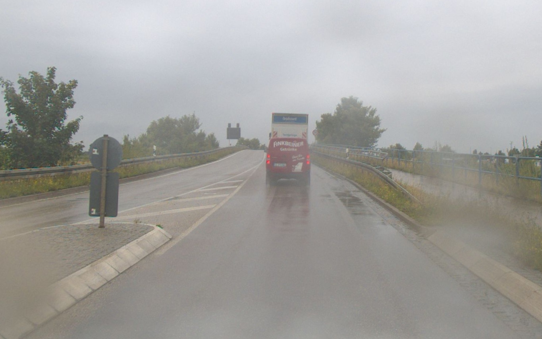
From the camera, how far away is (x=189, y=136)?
77.5m

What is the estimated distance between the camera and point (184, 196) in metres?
21.8

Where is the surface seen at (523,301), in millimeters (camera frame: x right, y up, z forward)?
(2680, -1337, 6696)

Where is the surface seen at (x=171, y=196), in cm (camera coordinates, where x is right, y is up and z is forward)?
(-333, -85, 2182)

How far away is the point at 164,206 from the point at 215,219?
3457 mm

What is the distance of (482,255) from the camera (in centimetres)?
878

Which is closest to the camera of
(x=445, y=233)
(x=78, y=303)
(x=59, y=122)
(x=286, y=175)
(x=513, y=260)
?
(x=78, y=303)

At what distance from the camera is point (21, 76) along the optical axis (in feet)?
106

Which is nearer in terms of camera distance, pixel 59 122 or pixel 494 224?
pixel 494 224

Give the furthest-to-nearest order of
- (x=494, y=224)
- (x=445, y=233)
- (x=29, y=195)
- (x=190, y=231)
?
(x=29, y=195) > (x=190, y=231) > (x=445, y=233) > (x=494, y=224)

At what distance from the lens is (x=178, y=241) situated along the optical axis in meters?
11.2

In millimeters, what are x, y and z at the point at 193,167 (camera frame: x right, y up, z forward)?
(-5175, 155, 43719)

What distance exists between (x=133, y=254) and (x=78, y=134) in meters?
23.6

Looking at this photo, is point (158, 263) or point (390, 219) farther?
point (390, 219)

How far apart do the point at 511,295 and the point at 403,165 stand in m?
32.1

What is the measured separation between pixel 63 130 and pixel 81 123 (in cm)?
101

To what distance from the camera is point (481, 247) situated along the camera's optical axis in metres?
9.56

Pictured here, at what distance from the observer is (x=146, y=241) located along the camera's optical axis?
33.3 ft

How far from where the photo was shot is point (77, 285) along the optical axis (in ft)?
23.2

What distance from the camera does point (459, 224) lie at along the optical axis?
11911mm

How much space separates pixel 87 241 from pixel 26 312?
4063 millimetres

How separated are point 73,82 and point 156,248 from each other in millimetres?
24632

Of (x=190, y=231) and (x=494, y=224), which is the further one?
(x=190, y=231)
